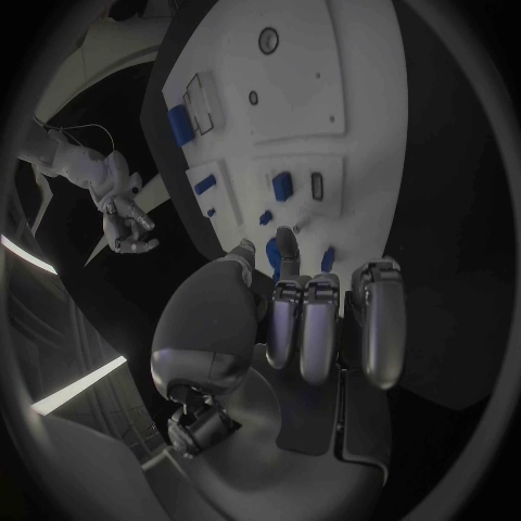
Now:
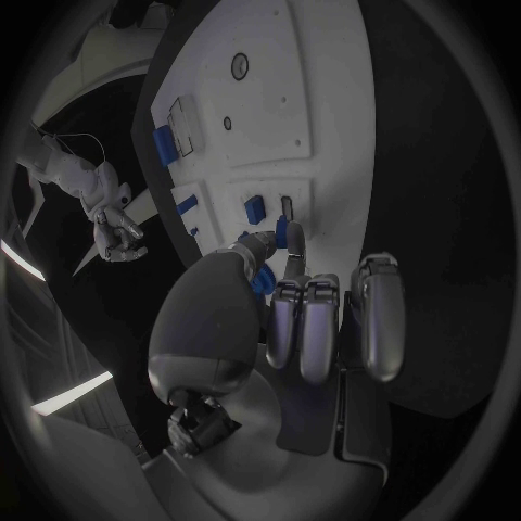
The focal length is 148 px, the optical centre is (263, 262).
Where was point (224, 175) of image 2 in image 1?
[246, 152]
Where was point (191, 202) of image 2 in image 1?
[208, 182]
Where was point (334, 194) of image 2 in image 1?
[366, 173]
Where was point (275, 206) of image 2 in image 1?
[304, 183]
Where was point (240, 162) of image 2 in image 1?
[267, 137]
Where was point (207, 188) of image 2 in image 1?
[227, 167]
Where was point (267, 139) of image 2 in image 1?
[298, 114]
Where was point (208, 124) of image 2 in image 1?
[230, 100]
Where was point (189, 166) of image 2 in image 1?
[207, 146]
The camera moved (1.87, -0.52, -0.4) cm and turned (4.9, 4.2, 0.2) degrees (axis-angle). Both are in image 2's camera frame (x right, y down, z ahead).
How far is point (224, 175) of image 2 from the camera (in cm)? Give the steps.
Match in image 1: (246, 152)
Lens distortion: too large to triangulate
Estimated depth ≈ 18.8 cm
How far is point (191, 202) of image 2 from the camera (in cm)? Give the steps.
Match in image 1: (208, 182)
Lens distortion: too large to triangulate
Estimated depth ≈ 23.6 cm
